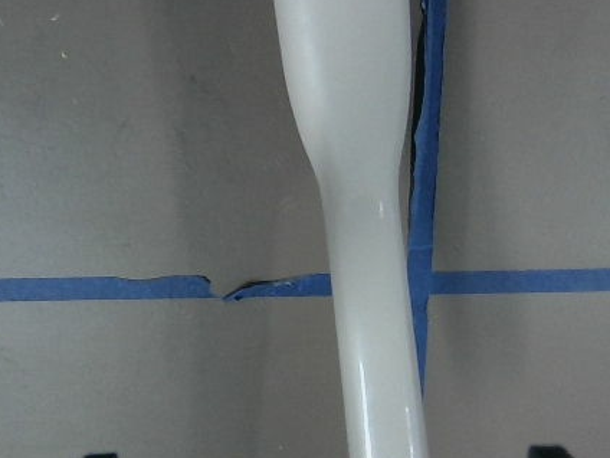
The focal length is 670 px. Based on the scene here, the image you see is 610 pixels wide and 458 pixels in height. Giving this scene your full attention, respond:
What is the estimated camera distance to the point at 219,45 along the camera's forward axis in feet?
0.785

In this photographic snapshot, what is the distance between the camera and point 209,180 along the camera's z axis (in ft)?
0.835

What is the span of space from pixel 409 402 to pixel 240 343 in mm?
93

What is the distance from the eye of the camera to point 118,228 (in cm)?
25.8

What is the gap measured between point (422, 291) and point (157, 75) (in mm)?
134

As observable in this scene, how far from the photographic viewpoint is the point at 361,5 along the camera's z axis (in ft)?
0.621

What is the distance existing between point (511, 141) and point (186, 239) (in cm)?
13.0

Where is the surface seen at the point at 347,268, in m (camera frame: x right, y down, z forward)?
(0.013, 0.012, 0.202)

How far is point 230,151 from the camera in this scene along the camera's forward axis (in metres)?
0.252

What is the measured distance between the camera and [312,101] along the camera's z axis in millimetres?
195

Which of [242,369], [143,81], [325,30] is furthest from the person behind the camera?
[242,369]

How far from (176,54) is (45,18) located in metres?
0.048

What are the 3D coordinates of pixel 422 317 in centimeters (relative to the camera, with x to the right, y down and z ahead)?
(4.8, 3.6, 27.7)

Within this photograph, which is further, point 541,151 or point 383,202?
point 541,151

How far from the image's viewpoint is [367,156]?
0.656 feet

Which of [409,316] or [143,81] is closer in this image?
[409,316]

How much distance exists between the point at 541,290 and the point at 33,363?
0.211 meters

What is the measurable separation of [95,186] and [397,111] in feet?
0.399

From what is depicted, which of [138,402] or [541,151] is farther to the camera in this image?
[138,402]

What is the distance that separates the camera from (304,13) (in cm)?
18.8

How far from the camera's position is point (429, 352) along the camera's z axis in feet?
0.925

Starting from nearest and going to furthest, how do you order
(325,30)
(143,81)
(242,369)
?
(325,30) < (143,81) < (242,369)

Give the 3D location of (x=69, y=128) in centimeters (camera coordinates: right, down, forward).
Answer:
(-8.8, -3.7, 24.5)
